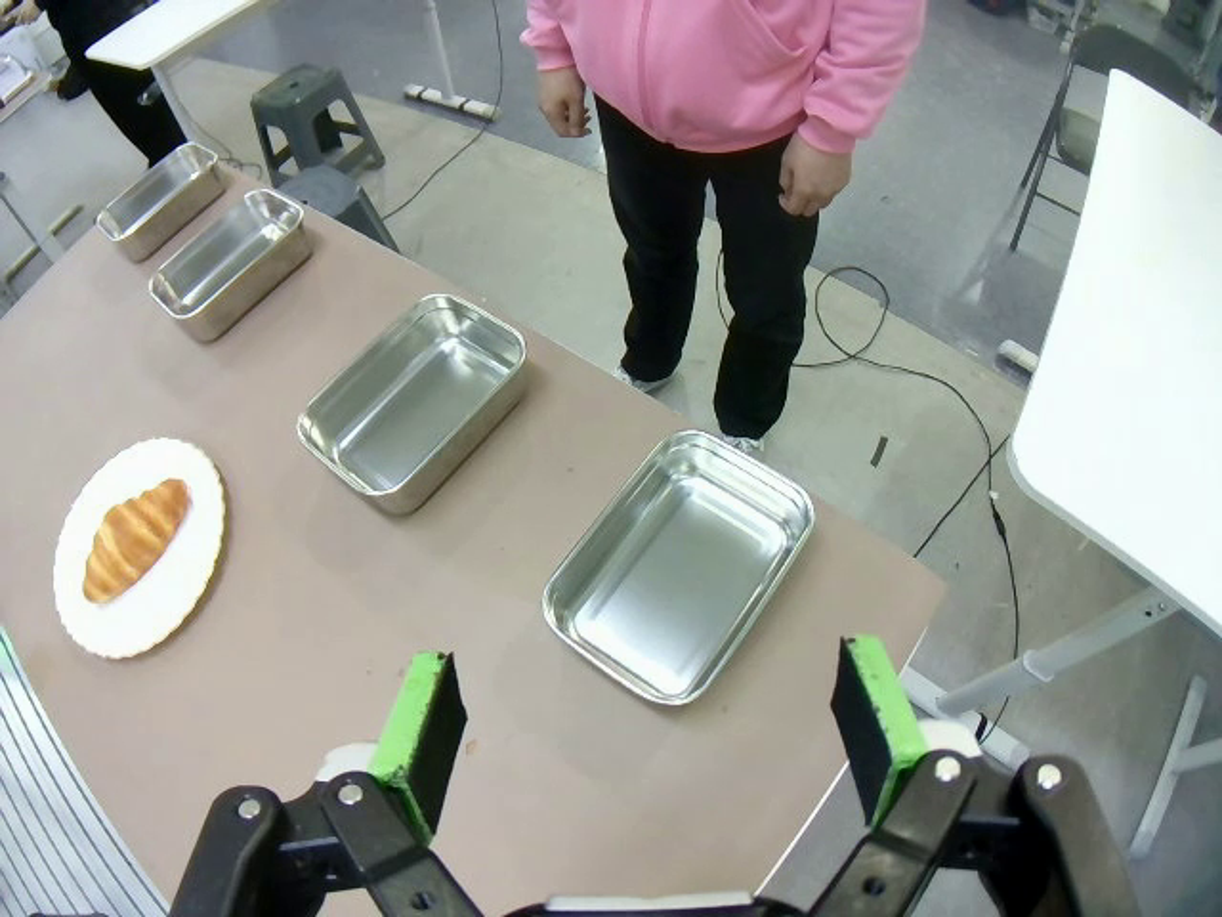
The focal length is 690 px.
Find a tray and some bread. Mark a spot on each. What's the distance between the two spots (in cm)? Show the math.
Tray: at (669, 581), depth ≈ 51.5 cm
Bread: at (138, 530), depth ≈ 51.9 cm
Difference across the image ≈ 47.4 cm
Depth difference = 51.9 - 51.5 = 0.4 cm
Total distance = √(difference across the image² + depth difference²) = √(47.4² + 0.4²) = 47.4 cm
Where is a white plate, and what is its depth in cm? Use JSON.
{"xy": [128, 625], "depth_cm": 49.2}
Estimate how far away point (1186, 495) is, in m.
0.525
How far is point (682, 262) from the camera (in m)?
1.282
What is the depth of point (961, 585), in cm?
140.0
